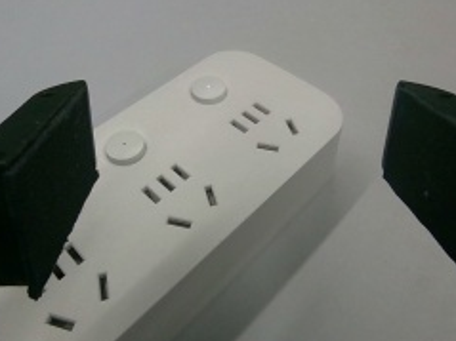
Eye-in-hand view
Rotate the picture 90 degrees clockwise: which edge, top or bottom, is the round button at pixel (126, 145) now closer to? Top.
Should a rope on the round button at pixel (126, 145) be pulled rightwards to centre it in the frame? Yes.
